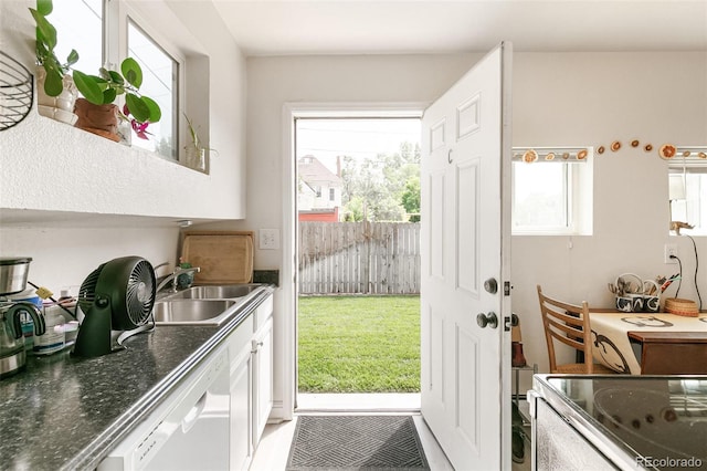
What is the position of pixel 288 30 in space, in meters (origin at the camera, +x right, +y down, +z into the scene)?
(-0.37, -1.19, 2.03)

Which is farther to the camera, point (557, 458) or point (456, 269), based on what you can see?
point (456, 269)

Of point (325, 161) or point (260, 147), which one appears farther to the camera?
point (325, 161)

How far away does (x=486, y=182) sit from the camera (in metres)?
1.50

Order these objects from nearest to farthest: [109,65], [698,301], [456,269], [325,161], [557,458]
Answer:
[557,458]
[109,65]
[456,269]
[698,301]
[325,161]

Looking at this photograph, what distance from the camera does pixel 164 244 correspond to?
2010 millimetres

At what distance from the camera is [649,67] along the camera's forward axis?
2.30 meters

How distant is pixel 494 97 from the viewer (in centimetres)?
141

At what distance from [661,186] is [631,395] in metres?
2.14

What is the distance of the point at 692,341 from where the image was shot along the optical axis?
1715 mm

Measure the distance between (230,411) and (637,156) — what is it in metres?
2.80

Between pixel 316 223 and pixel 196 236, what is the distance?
2974 mm

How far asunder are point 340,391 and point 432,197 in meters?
1.69

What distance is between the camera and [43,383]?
33.0 inches

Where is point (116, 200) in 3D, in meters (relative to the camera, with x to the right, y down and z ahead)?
(-0.68, -0.10, 1.01)

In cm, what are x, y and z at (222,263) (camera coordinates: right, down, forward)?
(-84, 18, 224)

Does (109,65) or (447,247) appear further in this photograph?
(447,247)

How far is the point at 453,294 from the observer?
1827 millimetres

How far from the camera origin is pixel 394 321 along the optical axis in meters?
4.36

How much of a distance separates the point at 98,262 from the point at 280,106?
1.44 meters

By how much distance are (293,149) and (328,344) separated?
2171 mm

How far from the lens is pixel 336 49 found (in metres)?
2.24

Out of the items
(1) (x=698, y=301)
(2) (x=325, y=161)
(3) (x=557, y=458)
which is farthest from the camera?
(2) (x=325, y=161)
